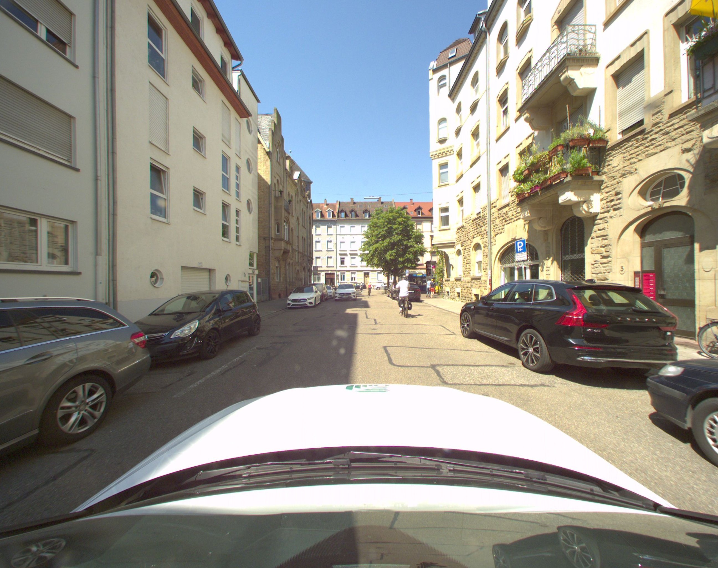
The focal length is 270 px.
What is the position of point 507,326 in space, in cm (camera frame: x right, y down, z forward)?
(294, 89, 552)

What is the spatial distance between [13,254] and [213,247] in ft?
25.6

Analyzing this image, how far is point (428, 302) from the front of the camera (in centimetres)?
1997

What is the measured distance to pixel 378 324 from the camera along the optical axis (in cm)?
933

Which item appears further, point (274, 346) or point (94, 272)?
point (94, 272)

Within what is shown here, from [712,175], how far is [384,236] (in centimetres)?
2754

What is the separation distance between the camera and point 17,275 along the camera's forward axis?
6.07 meters

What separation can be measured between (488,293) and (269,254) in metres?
20.1

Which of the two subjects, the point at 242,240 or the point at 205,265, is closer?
the point at 205,265

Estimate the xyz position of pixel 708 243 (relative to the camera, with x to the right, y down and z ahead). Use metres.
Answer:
(7.20, -0.80, 5.61)

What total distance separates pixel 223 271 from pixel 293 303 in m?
4.29

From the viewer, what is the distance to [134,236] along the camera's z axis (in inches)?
362

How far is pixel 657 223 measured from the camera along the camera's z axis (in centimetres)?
686

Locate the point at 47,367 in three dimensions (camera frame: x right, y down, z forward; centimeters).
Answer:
(-292, 77, 248)

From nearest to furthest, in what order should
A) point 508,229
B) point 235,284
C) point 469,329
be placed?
1. point 469,329
2. point 508,229
3. point 235,284

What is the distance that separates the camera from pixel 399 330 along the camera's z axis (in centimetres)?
820

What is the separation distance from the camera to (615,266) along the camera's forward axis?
7659 mm

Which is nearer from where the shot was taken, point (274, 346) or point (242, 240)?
point (274, 346)

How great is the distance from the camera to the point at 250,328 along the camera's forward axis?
8.08 meters

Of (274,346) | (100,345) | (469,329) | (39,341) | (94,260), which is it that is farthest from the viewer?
(94,260)

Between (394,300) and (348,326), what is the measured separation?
13164 millimetres

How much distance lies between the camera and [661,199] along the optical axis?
6.43m

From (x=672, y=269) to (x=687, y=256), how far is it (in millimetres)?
414
